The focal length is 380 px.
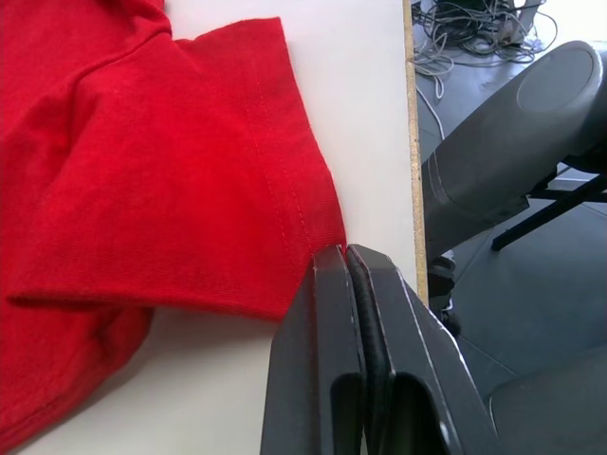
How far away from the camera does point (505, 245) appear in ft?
2.825

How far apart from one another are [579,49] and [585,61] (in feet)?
0.050

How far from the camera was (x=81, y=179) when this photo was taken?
103 millimetres

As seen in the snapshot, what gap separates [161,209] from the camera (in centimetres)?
10.2

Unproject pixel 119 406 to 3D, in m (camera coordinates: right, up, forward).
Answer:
(-0.047, -0.046, 0.094)

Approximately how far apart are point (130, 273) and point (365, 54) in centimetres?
12.3

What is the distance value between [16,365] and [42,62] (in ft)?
0.423

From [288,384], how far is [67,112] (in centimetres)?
13.5

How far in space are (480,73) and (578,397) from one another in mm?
1102

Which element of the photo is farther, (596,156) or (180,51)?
(596,156)

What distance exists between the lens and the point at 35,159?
0.128 meters

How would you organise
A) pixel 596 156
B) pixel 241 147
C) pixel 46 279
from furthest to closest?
pixel 596 156, pixel 241 147, pixel 46 279

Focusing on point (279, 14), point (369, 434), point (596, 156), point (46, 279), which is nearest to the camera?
point (369, 434)

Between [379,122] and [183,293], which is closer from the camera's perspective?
[183,293]

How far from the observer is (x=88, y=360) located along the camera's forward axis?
0.093 metres

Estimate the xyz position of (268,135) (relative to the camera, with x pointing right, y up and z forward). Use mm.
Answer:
(-11, 31, 124)

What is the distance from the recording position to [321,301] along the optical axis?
2.68 inches

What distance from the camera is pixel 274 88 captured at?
0.136 meters

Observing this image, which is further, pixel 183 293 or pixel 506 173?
pixel 506 173

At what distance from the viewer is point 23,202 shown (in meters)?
0.122

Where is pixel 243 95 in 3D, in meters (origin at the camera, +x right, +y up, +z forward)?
(-0.022, 0.048, 0.135)

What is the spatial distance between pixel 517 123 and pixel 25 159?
33.2cm

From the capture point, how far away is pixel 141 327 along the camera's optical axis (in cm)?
9.9
